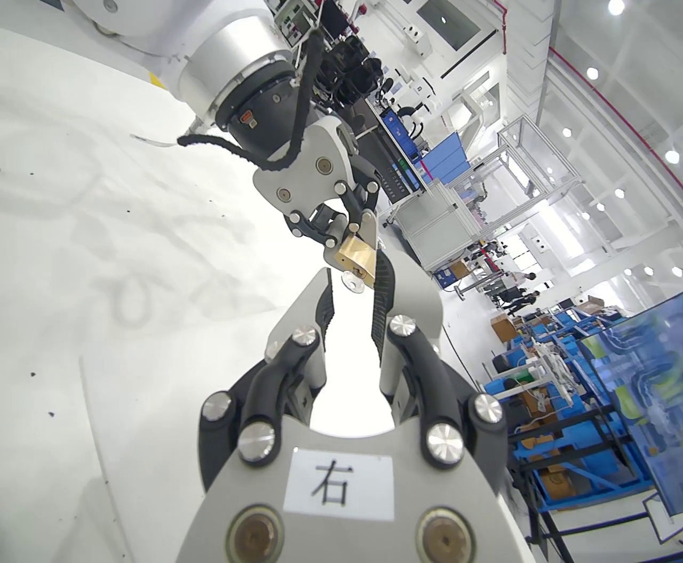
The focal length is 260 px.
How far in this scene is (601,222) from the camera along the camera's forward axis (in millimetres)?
5362

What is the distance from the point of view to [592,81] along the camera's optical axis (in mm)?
4241

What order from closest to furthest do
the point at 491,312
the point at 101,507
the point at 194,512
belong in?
the point at 101,507, the point at 194,512, the point at 491,312

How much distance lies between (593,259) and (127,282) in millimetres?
7782

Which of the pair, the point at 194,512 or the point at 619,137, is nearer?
the point at 194,512

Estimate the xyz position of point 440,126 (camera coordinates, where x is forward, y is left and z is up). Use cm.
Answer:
(661.3, -246.8, 383.4)

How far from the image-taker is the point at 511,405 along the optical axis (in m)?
2.039

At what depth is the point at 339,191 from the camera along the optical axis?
203mm

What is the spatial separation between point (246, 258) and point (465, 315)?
14.407 ft

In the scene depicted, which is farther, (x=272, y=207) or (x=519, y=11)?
(x=519, y=11)

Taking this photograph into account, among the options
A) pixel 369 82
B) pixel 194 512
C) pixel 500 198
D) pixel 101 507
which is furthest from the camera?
pixel 369 82

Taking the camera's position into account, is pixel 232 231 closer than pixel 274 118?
No

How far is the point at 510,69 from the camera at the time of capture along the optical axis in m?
5.486

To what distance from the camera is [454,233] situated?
125.98 inches

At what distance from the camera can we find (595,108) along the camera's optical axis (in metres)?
4.382

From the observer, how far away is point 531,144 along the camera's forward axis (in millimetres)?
3169

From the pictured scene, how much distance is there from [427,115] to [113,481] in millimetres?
4855

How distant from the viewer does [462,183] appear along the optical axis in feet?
11.045

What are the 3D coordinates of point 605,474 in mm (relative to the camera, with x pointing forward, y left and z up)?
(2020, -2316, -1832)

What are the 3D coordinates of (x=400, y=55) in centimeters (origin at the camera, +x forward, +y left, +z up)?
(574.3, -125.7, 509.1)

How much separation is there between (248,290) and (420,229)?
3.353 metres

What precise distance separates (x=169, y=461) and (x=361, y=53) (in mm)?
5194

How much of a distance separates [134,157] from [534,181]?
3.833 meters
